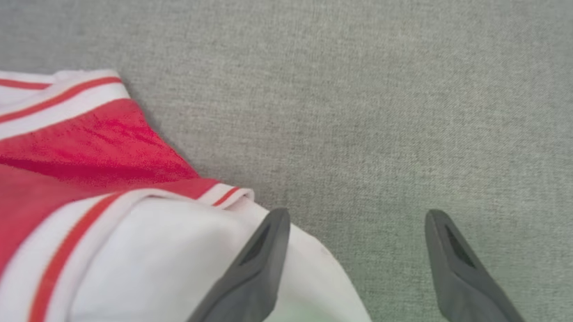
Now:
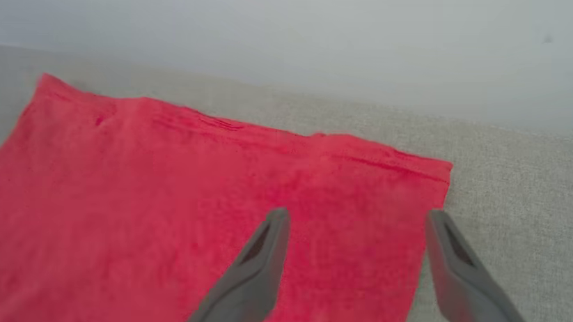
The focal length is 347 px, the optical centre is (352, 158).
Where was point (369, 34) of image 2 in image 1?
out of view
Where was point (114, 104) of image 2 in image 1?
out of view
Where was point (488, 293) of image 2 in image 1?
on the gripper
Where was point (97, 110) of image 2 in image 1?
out of view
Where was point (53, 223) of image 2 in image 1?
out of view
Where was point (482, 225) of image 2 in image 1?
out of view
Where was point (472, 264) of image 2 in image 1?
on the gripper
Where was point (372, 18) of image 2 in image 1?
out of view
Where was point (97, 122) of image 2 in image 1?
out of view
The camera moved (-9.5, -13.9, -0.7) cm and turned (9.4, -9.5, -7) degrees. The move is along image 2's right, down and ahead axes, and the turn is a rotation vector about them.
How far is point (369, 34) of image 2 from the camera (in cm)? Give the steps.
Same point in image 1: out of view, so can't triangulate
Estimated depth ≈ 41.4 cm
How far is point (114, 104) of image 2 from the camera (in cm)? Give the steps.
Same point in image 1: out of view, so can't triangulate
Estimated depth ≈ 29.3 cm
